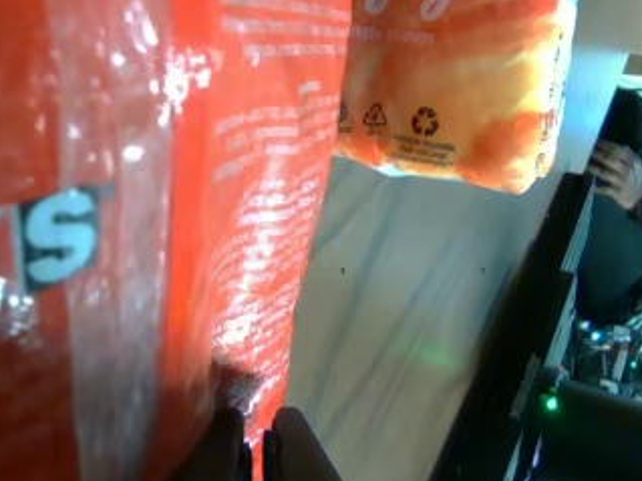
- From where the camera sits, does pixel 417,192 lie nearer than pixel 532,216?
[A] No
[B] Yes
- B
- Can you measure pixel 532,216 to pixel 636,260?
[A] 55.4cm
[B] 136.5cm
[C] 86.9cm
[D] 35.3cm
- B
- Kindly provide the distance between pixel 63,477 and pixel 634,423.
[A] 34.6cm
[B] 17.5cm
- A
- Going by depth from the camera, is pixel 636,260 the nearer one relative to pixel 634,423?
[A] No
[B] Yes
- A
- Need depth of pixel 35,272 from the camera.
[A] 3.4cm
[B] 1.8cm
[C] 0.9cm
[D] 6.4cm
- D
- Identify the one closer to the camera: pixel 508,159 or pixel 63,477.
[A] pixel 63,477
[B] pixel 508,159
- A
